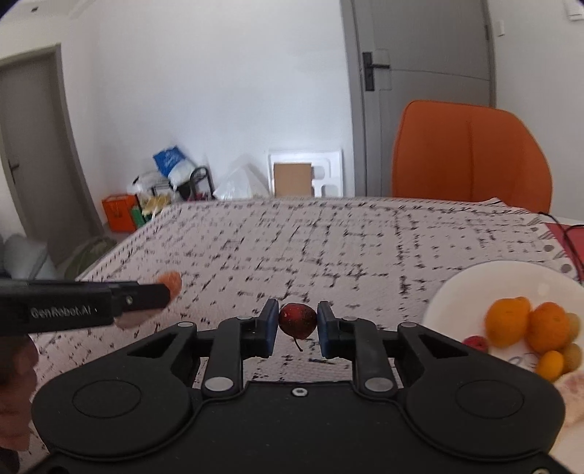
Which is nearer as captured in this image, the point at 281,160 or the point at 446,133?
the point at 446,133

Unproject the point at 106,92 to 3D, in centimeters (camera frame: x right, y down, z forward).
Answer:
(-164.9, -125.9, 161.2)

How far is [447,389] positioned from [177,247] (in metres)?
0.376

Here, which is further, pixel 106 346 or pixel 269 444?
pixel 106 346

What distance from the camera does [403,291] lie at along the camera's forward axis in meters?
0.240

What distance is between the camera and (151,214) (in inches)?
73.76

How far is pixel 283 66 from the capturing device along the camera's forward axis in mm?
1364

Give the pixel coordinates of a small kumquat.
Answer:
(549,365)

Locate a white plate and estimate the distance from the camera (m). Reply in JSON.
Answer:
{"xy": [475, 288], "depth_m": 0.190}

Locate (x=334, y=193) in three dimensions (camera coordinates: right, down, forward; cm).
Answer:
(21.7, -29.8, 167.4)

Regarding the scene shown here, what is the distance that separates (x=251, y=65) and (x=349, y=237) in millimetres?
1545

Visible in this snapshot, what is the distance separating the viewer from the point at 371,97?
52.93 inches

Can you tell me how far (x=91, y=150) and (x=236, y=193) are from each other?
1775 mm

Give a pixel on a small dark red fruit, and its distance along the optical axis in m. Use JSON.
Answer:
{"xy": [298, 321], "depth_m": 0.117}

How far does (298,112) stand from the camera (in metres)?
1.501

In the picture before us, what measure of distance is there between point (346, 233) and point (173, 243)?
0.249 metres

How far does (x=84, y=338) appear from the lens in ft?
0.703

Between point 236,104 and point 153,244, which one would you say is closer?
point 153,244

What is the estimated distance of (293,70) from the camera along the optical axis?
1.364 metres

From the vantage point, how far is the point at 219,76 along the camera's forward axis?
4.785 feet
